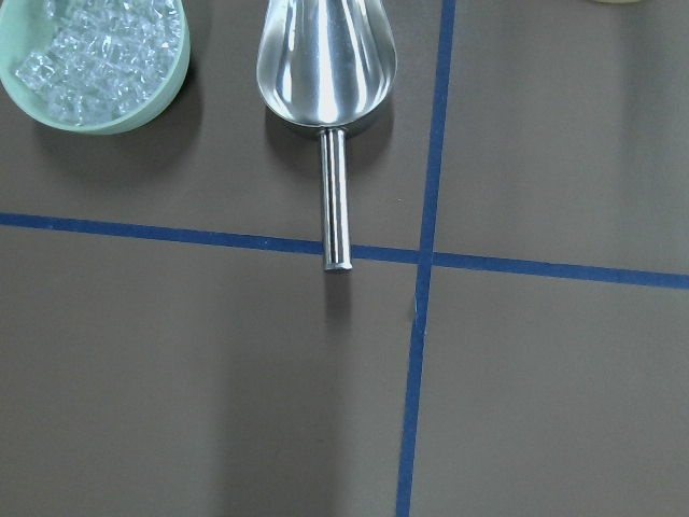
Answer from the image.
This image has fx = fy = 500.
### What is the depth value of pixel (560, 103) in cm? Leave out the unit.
36.6

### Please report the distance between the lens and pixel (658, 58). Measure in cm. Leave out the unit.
36.4

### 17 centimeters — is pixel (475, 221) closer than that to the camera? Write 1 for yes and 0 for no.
0

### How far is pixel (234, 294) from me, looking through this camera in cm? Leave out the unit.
37.0

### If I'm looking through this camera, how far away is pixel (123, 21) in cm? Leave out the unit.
35.8

